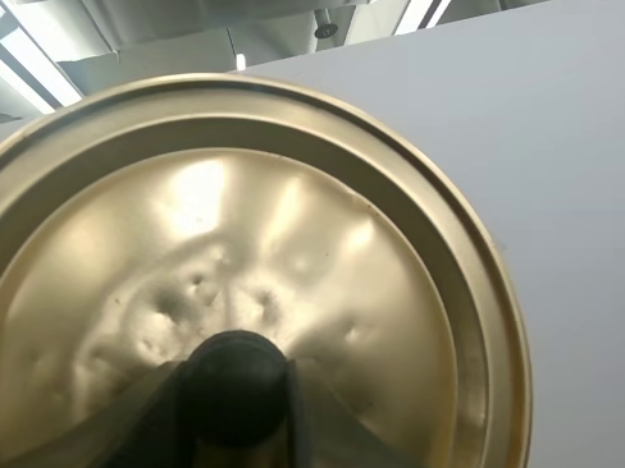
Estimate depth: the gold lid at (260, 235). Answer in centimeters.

approx. 16cm

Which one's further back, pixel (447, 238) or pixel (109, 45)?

pixel (109, 45)

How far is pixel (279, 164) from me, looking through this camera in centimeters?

approx. 16cm

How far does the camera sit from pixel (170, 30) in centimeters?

approx. 262cm

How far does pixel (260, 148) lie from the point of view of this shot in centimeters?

approx. 16cm

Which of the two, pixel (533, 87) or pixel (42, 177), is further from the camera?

pixel (533, 87)

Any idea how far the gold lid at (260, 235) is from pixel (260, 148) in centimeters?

approx. 3cm

